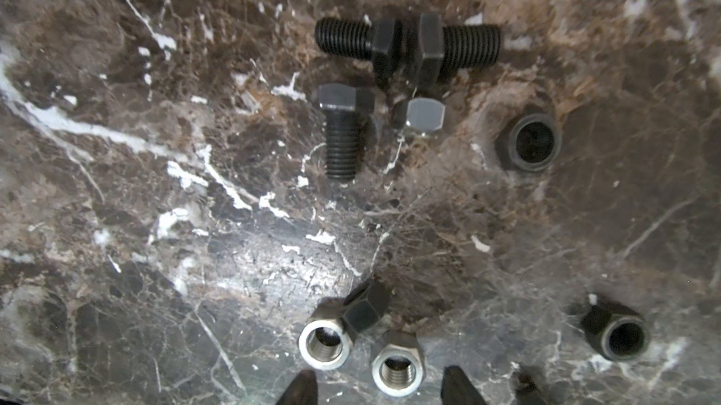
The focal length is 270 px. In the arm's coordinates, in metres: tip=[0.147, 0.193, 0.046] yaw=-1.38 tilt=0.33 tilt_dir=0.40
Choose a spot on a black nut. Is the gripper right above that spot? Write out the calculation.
Black nut: pixel (366, 304)
Where the gripper would land: (386, 335)
Offset right in the picture ≈ -0.008 m
Offset up in the picture ≈ 0.020 m
Picture right, in the arm's axes = (cos(yaw), sin(yaw)) = (cos(-1.38), sin(-1.38)) = (0.190, -0.982)
Picture up, in the arm's axes = (-sin(yaw), cos(yaw)) = (0.982, 0.190)
Move = offset right × picture right + offset up × picture up = -0.008 × (0.190, -0.982) + 0.020 × (0.982, 0.190) = (0.018, 0.012) m
Goal = tip + move = (0.147, 0.193) + (0.018, 0.012) = (0.165, 0.205) m
Length of the move = √(0.018² + 0.012²) = 0.022 m
Lined up (within 0.02 m)? 0.022 ≥ 0.02, so no
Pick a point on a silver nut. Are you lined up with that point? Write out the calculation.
Silver nut: pixel (395, 358)
Where the gripper would land: (386, 335)
Offset right in the picture ≈ 0.004 m
Offset up in the picture ≈ -0.014 m
Picture right, in the arm's axes = (cos(yaw), sin(yaw)) = (cos(-1.38), sin(-1.38)) = (0.190, -0.982)
Picture up, in the arm's axes = (-sin(yaw), cos(yaw)) = (0.982, 0.190)
Move = offset right × picture right + offset up × picture up = 0.004 × (0.190, -0.982) + (-0.014) × (0.982, 0.190) = (-0.013, -0.007) m
Goal = tip + move = (0.147, 0.193) + (-0.013, -0.007) = (0.134, 0.186) m
Length of the move = √((-0.013)² + (-0.007)²) = 0.015 m
Lined up (within 0.02 m)? 0.015 < 0.02, so yes
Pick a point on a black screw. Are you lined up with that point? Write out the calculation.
Black screw: pixel (347, 104)
Where the gripper would land: (386, 335)
Offset right in the picture ≈ -0.014 m
Offset up in the picture ≈ 0.090 m
Picture right, in the arm's axes = (cos(yaw), sin(yaw)) = (cos(-1.38), sin(-1.38)) = (0.190, -0.982)
Picture up, in the arm's axes = (-sin(yaw), cos(yaw)) = (0.982, 0.190)
Move = offset right × picture right + offset up × picture up = -0.014 × (0.190, -0.982) + 0.090 × (0.982, 0.190) = (0.086, 0.031) m
Goal = tip + move = (0.147, 0.193) + (0.086, 0.031) = (0.233, 0.224) m
Length of the move = √(0.086² + 0.031²) = 0.091 m
Lined up (within 0.02 m)? 0.091 ≥ 0.02, so no
